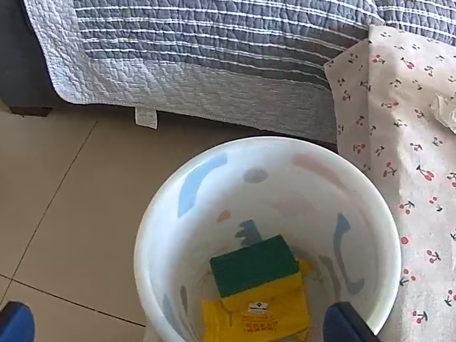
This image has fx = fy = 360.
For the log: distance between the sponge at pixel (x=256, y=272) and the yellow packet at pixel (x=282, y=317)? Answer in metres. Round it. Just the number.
0.06
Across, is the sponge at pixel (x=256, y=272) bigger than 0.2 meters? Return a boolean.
false
